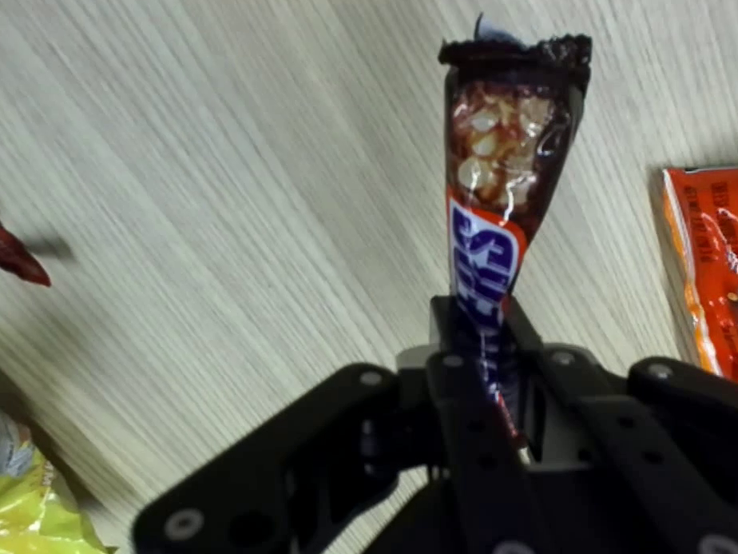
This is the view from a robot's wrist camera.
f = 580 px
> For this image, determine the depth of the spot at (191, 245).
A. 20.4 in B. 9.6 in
B
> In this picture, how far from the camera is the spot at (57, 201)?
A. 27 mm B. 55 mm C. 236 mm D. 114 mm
C
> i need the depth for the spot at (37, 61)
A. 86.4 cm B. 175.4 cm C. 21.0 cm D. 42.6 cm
C
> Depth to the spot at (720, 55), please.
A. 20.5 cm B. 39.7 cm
A
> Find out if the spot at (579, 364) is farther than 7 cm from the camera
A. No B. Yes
B
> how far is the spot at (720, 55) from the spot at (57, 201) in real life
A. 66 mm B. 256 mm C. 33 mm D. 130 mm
B
